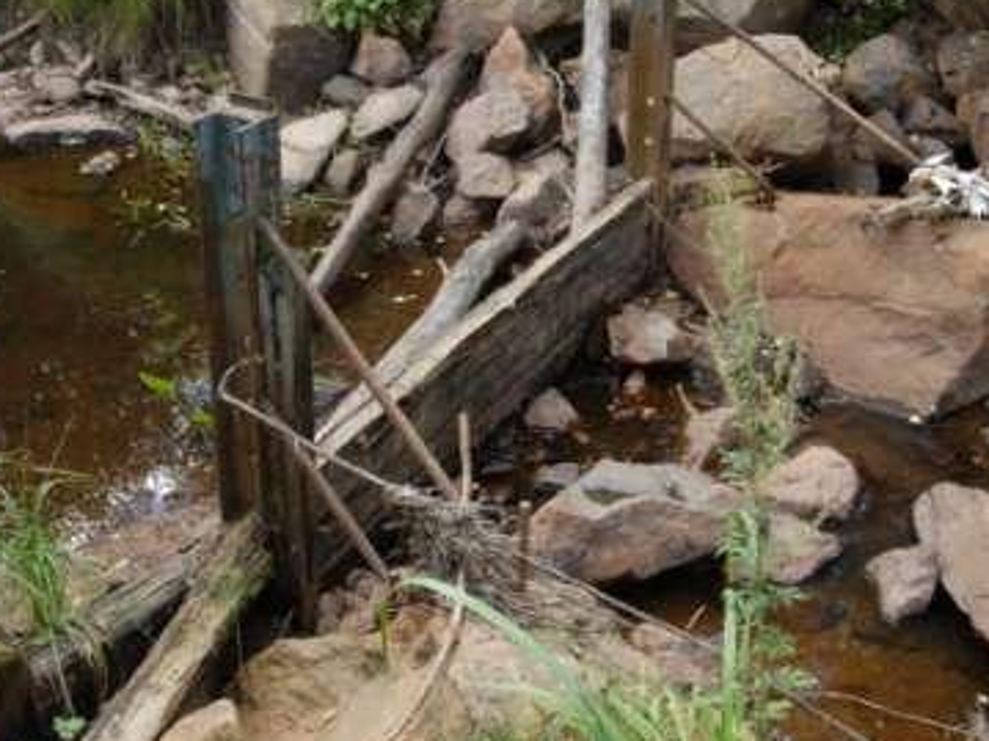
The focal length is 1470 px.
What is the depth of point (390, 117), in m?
6.988
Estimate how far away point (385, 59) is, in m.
7.273
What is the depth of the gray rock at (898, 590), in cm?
434.6
